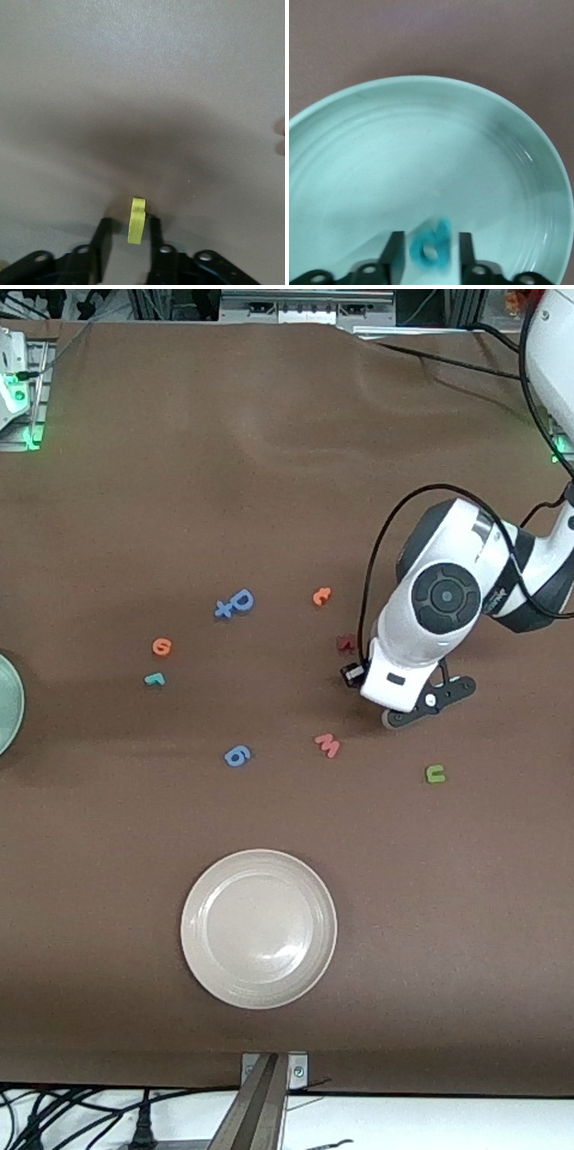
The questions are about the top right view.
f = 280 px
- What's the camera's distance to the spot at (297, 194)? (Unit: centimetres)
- 15.8 centimetres
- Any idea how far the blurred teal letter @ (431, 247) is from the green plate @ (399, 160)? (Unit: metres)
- 0.058 metres
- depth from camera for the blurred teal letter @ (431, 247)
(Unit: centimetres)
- 17.2 centimetres
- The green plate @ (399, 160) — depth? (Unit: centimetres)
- 16.7 centimetres
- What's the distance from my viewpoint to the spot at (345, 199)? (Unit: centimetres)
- 16.5 centimetres
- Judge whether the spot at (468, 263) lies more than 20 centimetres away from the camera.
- no
